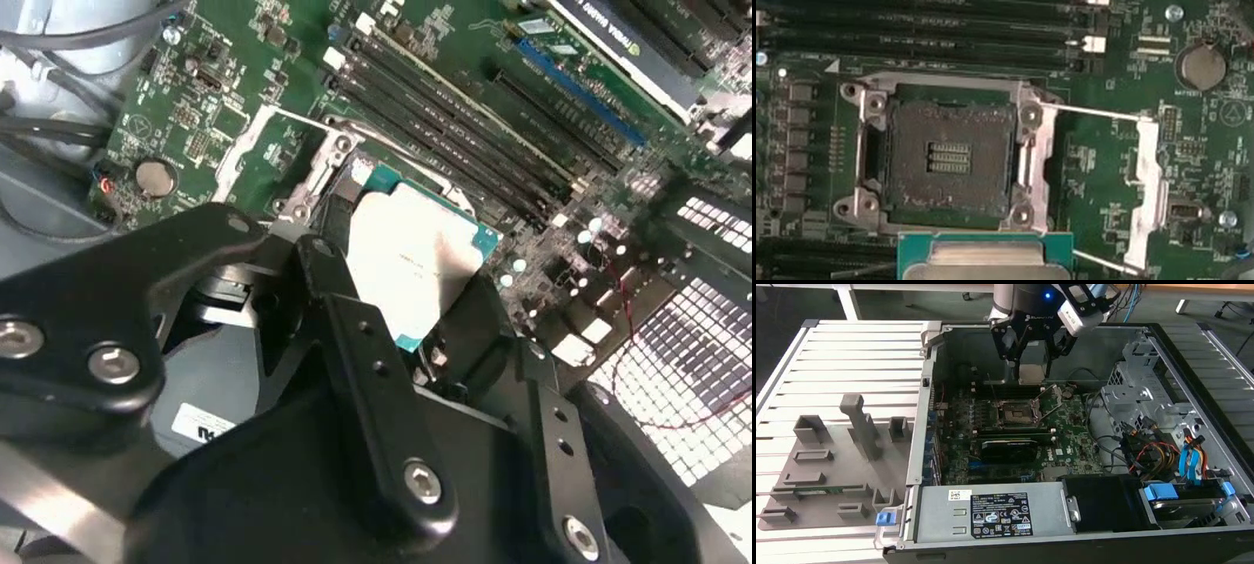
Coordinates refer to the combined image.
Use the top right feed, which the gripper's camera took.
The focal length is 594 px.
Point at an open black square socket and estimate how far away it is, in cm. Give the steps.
Position in the image: (947, 158)
Edges: (857, 151), (1045, 160)
Apparent size = sqrt((1045 - 857)**2 + (160 - 151)**2) = 188 px
Real size ~ 8.5 cm
Distance from the camera = focal length * real size / apparent size = 594 * 8.5 / 188 = 26.9 cm
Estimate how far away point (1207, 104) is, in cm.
27.8
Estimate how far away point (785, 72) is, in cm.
27.3
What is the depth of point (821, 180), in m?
0.28
